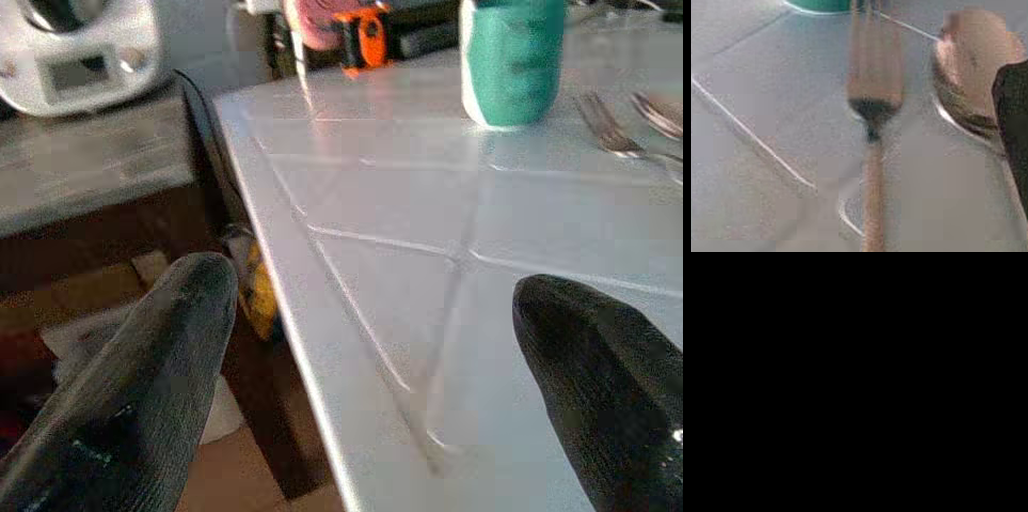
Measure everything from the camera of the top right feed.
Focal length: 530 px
Question: Depth to the fork at pixel (871,116), please. No need to be exact.
Answer: 21 cm.

Question: Work out how far the spoon at pixel (975,67) is from the camera's viewpoint. No need to be exact.
Answer: 21 cm.

Question: Depth comparison between the spot at (968,152) and the spot at (742,45): which is farther?
Answer: The spot at (742,45).

Question: Where along the depth axis is the spot at (1011,162), counting from the camera? No need to be exact.
Answer: 10 cm.

Question: Measure the spoon at pixel (975,67) to the spot at (1011,162), straight line. No need to be exact.
Answer: 11 cm.

Question: I need to know which is nearer the camera, the spot at (755,229) or the spot at (717,121).
Answer: The spot at (755,229).

Question: Guess how far the spot at (891,178) is from the lens. No need to be exact.
Answer: 19 cm.

Question: Checking: how far is the spot at (848,239) from my camera right now? No need to be exact.
Answer: 17 cm.

